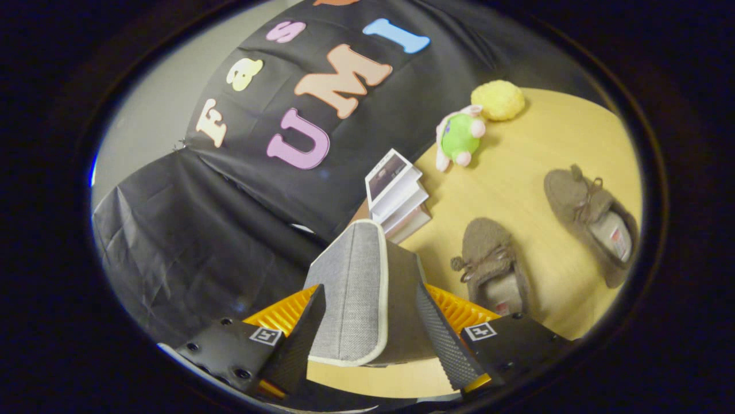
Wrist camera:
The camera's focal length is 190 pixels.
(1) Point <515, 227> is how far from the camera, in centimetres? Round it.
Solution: 26 centimetres
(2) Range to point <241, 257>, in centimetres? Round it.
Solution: 68 centimetres
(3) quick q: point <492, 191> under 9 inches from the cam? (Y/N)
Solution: N
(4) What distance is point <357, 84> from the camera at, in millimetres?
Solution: 628 millimetres
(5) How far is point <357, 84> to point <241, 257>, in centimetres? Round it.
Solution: 101 centimetres
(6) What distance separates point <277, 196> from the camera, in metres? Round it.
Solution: 1.03 metres
